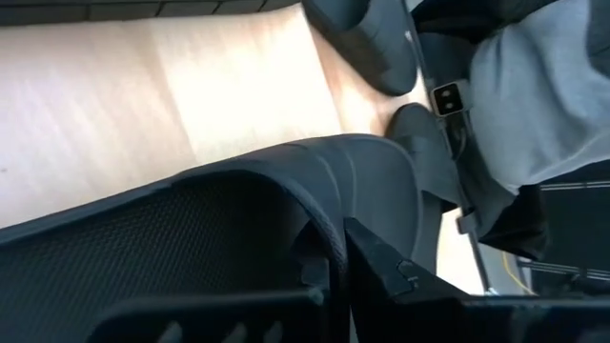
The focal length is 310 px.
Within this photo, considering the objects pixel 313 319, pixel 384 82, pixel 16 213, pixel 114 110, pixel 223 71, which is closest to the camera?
pixel 313 319

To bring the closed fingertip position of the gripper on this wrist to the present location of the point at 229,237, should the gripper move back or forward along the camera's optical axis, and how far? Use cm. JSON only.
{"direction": "forward", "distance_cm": 3.5}

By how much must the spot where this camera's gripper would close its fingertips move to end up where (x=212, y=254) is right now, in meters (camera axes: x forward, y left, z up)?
(0.032, 0.054, -0.018)

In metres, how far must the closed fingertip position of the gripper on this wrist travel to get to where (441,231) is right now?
0.389

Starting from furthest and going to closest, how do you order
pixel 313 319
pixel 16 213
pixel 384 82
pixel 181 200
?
pixel 384 82 → pixel 16 213 → pixel 181 200 → pixel 313 319

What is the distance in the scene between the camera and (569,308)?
0.112 ft

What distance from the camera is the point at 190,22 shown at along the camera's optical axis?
0.284 m

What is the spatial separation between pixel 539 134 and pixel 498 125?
0.295ft

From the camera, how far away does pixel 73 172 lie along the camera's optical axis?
0.230m

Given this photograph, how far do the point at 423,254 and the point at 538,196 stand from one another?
0.724 metres

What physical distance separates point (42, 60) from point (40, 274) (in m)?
0.189

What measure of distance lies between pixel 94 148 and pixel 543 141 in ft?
2.851

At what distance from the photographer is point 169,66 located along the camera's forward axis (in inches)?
10.69

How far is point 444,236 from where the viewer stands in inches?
17.68

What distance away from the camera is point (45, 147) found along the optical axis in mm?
223

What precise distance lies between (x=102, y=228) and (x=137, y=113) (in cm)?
16.2

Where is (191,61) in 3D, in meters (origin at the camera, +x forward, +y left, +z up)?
(0.282, 0.107, 0.104)

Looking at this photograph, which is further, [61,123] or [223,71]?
[223,71]

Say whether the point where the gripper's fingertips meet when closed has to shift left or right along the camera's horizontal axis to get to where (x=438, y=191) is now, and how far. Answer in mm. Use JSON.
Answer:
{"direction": "right", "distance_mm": 151}

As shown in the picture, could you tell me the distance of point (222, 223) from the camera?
0.143 m

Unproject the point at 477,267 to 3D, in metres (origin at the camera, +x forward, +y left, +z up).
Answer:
(0.486, -0.270, -0.147)

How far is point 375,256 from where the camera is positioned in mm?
74

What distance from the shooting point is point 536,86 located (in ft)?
2.266

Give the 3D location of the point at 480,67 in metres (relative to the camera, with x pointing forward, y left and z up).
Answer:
(0.761, -0.430, 0.268)

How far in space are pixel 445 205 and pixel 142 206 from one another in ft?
1.290

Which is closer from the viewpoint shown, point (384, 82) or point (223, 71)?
point (223, 71)
